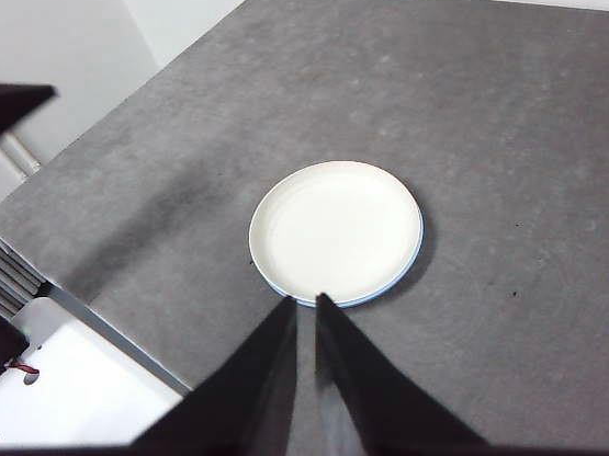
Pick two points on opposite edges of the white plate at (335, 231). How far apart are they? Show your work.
Real size ≈ 20.5 cm
Edges: (249, 234), (421, 234)
Apparent size = 421 − 249 = 172 px
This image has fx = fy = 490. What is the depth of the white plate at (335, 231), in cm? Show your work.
Depth = focal length × real size / apparent size = 490 × 20.5 / 172 = 58.4 cm
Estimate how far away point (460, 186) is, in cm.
60.4
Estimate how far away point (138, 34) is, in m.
1.59
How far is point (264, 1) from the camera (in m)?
1.05
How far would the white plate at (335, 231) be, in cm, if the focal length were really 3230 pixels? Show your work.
Depth = focal length × real size / apparent size = 3230 × 20.5 / 172 = 385.0 cm
